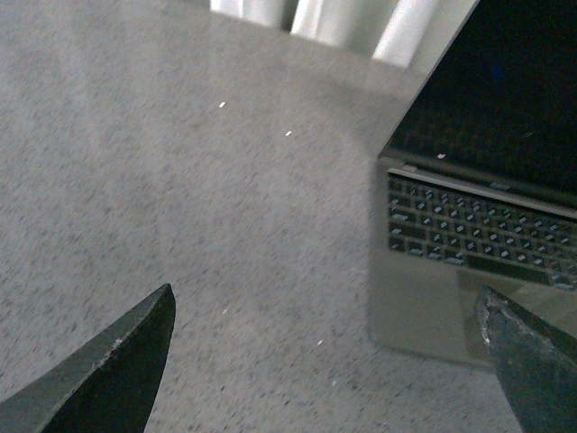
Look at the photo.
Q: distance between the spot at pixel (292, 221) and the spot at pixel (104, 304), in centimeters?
roughly 17.3 cm
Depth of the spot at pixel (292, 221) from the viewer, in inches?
roughly 13.6 in
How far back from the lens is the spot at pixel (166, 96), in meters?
roughly 0.411 m
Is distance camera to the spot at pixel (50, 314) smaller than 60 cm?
yes
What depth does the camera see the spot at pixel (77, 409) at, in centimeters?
roughly 6.0 cm
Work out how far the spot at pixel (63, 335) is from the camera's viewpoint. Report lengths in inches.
roughly 9.9 in
